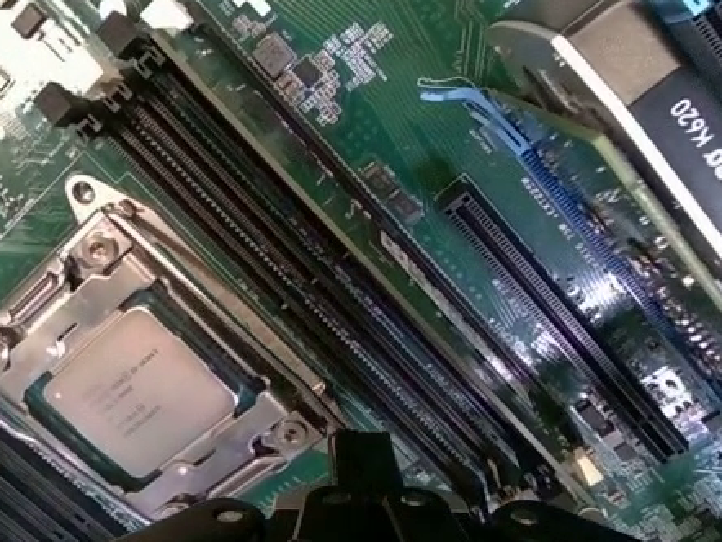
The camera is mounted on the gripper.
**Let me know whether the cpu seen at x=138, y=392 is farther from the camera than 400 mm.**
No

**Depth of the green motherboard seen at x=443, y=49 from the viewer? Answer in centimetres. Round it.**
14

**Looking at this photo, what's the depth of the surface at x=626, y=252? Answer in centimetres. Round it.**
13

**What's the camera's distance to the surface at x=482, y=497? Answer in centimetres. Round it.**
18

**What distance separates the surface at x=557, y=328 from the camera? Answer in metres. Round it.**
0.16

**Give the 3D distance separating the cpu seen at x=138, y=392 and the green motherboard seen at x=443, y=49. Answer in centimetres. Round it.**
11

